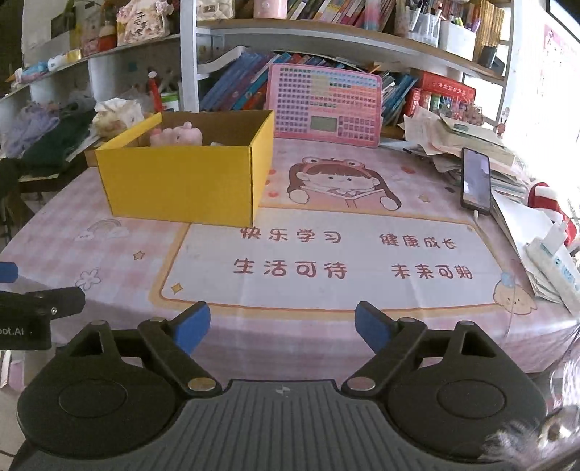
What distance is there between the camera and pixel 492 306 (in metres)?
0.273

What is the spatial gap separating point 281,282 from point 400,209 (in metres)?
0.264

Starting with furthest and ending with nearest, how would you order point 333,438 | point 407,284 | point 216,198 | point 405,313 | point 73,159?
1. point 73,159
2. point 216,198
3. point 407,284
4. point 405,313
5. point 333,438

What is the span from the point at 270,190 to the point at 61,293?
370mm

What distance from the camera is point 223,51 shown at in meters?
0.771

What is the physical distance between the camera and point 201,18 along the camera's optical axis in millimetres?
510

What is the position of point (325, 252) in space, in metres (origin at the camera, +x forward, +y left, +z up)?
(0.342, -0.058, -0.013)

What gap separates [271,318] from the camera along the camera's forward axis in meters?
0.264

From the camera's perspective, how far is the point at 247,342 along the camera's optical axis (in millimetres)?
248

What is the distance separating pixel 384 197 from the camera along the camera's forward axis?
0.464 meters

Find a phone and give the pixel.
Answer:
(476,181)

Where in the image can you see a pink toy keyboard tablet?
(325, 105)

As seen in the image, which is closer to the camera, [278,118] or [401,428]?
[401,428]

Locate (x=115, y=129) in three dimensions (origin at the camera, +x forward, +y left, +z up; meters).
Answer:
(0.549, 0.410, 0.282)

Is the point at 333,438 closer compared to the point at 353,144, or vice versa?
the point at 333,438

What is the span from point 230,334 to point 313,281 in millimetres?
110

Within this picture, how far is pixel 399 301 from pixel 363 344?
7.4 cm

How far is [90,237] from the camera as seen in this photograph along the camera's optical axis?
0.342 meters

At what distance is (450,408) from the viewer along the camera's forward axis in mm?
41
